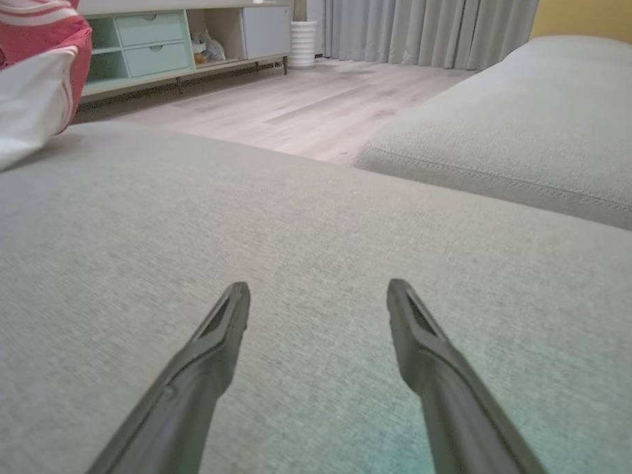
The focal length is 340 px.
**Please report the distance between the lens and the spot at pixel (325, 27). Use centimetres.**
I'd say 366.4cm.

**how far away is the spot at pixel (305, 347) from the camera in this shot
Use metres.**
0.132m from the camera.

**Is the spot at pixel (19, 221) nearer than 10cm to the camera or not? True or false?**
False

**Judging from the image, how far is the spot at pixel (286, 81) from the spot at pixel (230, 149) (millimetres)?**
It's about 2564mm.

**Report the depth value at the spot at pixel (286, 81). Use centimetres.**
Estimated at 268.2cm.

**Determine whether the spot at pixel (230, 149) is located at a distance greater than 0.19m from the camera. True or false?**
True

